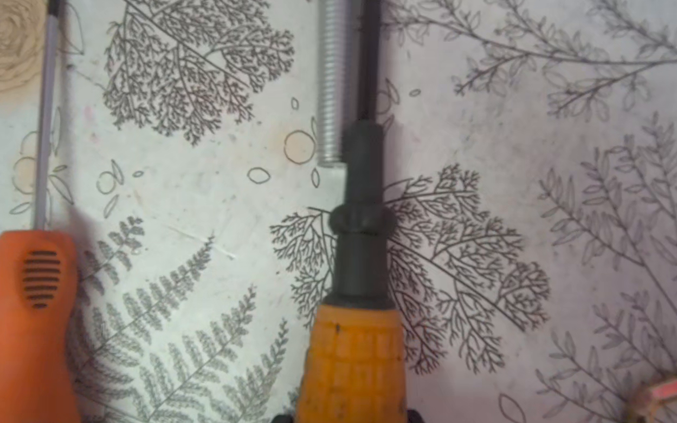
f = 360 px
* **the silver threaded bolt near (333, 52) range from camera:** 10.3 centimeters
* **measured depth of the orange-handled screwdriver near (18, 362):** 9.2 centimeters
* **pixel (513, 222) camera depth:** 9.8 centimeters
* **camera range to the dark-shafted screwdriver near (353, 362):** 7.9 centimeters
* **distance from camera to pixel (522, 199):** 9.8 centimeters
* **camera range to pixel (173, 294):** 10.4 centimeters
* **spatial distance pixel (547, 217) to the dark-shafted screwdriver near (353, 362):** 6.3 centimeters
